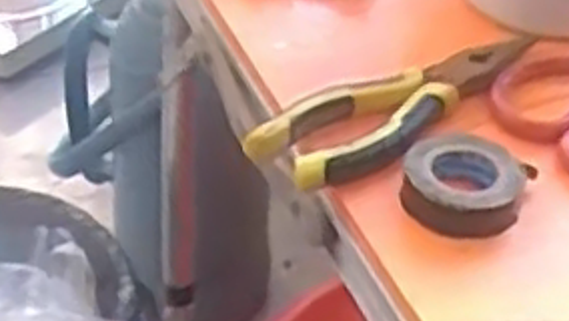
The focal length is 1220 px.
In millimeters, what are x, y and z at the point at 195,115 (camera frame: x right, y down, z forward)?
(-70, -36, 961)

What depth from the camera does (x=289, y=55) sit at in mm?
661

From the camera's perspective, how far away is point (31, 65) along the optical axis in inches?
58.36

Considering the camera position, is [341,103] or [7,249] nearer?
[341,103]

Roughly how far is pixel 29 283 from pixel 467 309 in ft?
1.639

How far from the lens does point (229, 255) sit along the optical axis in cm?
109.2

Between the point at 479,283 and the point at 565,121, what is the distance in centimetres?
12.6

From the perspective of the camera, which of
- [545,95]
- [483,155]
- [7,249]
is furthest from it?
[7,249]

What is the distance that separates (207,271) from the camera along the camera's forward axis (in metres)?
1.099

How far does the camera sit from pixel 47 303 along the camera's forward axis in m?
0.912

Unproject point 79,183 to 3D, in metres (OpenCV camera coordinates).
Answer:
(-0.202, 0.022, 1.223)

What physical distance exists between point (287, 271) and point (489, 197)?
2.512 feet

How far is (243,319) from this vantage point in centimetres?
117.6

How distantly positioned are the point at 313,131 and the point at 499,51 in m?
0.119

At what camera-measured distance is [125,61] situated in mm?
1099

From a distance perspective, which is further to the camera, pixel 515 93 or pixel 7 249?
pixel 7 249

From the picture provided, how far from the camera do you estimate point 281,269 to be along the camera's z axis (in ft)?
4.211

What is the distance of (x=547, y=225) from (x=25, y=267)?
0.498 metres

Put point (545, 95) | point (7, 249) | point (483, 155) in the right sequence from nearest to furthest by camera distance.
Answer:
point (483, 155)
point (545, 95)
point (7, 249)

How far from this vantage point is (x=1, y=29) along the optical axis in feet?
5.093

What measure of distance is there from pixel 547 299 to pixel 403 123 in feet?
0.393

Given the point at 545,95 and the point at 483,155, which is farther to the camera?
the point at 545,95

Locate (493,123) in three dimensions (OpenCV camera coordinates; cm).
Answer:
(10.4, -1.8, 60.0)
